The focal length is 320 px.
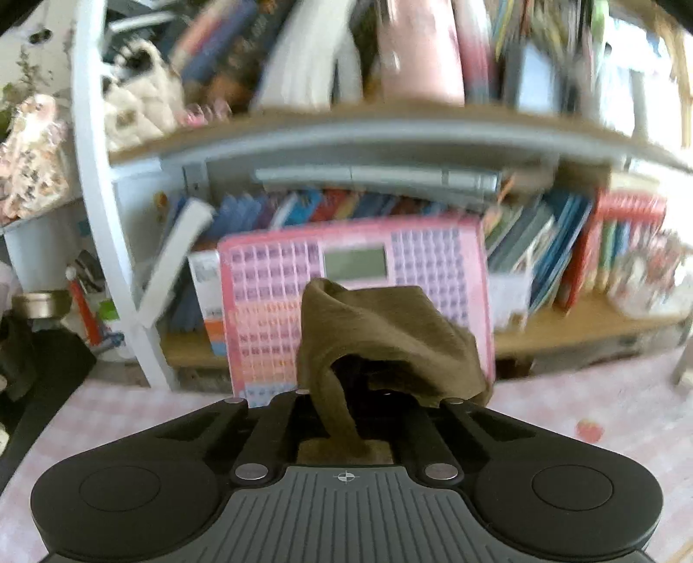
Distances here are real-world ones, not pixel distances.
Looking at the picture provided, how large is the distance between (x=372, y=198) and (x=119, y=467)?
37.4 centimetres

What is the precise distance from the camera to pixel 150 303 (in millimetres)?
340

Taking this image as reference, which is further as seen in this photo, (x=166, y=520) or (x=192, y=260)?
(x=192, y=260)

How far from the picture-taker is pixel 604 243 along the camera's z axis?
1.435 ft

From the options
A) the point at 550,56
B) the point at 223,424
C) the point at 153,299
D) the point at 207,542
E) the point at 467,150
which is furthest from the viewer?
the point at 467,150

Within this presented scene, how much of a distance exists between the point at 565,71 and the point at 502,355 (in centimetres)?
36.2

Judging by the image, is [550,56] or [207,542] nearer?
[207,542]

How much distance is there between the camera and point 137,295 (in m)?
0.357

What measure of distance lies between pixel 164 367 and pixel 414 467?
1.470 ft

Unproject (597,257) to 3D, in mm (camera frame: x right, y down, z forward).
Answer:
(447, -74, 450)

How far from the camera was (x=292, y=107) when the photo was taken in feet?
0.808

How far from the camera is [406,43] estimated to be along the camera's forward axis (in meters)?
0.229

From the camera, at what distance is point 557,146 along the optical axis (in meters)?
0.362

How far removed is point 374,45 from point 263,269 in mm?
290

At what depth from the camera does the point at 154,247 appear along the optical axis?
446mm

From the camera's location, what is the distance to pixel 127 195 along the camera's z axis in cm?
36.2

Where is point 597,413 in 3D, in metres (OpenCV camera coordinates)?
(0.309, 0.142, 0.293)

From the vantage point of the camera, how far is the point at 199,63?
28.9 centimetres

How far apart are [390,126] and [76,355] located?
630 mm

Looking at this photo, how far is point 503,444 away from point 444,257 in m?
0.317

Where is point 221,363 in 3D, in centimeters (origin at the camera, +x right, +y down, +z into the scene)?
(-17.1, 8.8, 40.8)

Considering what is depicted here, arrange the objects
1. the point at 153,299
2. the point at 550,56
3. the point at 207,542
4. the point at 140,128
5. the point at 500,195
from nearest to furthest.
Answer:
the point at 207,542 → the point at 550,56 → the point at 140,128 → the point at 153,299 → the point at 500,195

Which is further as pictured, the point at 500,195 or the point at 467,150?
the point at 467,150
